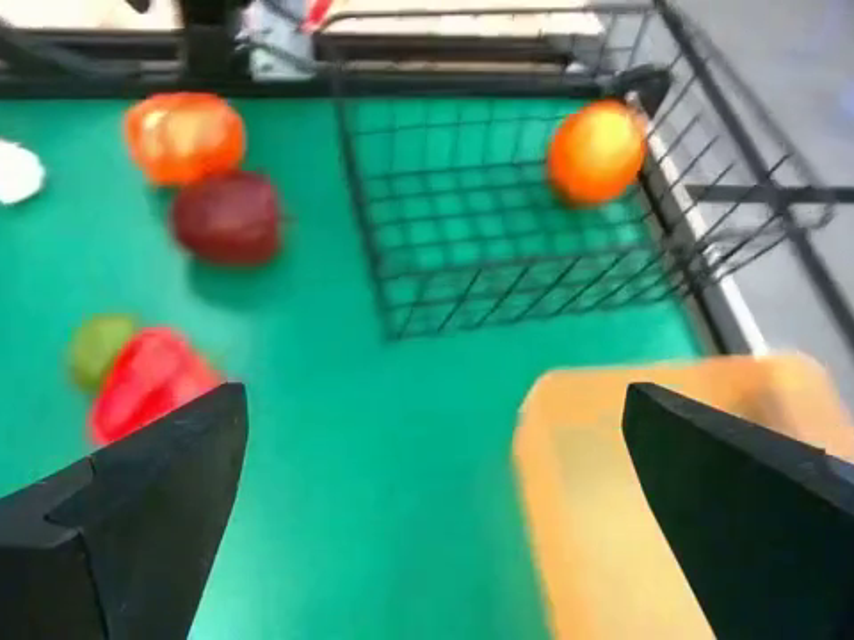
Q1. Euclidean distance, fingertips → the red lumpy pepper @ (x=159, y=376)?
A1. 24.1 centimeters

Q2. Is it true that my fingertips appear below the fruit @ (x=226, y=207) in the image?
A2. yes

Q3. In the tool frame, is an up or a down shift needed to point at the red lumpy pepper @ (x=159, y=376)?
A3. down

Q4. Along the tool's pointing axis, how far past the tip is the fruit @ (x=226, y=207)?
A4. 28.1 centimeters

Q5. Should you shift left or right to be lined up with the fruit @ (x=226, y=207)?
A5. left

